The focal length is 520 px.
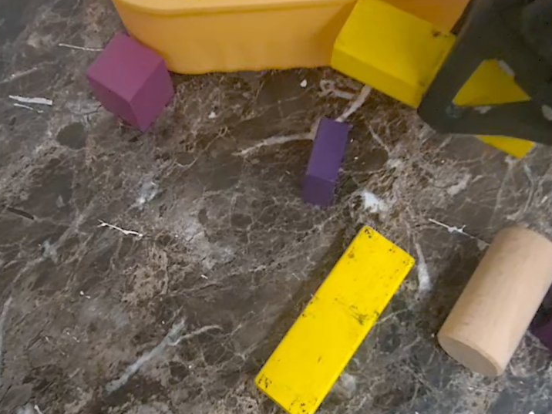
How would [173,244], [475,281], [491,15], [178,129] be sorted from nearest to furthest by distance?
[491,15], [475,281], [173,244], [178,129]

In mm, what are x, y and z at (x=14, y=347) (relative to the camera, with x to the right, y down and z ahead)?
(-130, 66, 249)

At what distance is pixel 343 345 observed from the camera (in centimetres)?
23.4

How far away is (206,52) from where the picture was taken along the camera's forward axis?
0.28 meters

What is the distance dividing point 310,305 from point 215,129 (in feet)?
0.36

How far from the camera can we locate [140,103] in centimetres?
27.6

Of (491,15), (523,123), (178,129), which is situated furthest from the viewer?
(178,129)

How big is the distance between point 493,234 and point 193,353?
161 millimetres

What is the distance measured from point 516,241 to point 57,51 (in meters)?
0.27

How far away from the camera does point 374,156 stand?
286 mm

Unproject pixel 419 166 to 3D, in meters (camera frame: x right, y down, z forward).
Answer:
(0.076, -0.019, 0.283)

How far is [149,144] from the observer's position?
0.952 feet

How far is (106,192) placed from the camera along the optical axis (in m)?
0.28

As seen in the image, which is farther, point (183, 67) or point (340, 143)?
point (183, 67)

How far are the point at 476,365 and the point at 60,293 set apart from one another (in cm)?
20.4

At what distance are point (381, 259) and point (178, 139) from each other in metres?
0.13

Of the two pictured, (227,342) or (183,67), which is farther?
(183,67)

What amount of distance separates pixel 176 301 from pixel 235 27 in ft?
0.42

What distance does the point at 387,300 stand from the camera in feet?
0.80

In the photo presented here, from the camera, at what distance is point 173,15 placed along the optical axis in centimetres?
24.5

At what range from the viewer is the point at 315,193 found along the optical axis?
264 millimetres

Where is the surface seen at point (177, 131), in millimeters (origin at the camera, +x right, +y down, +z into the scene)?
(-56, -38, 293)

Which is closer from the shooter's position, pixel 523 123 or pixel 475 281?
pixel 523 123
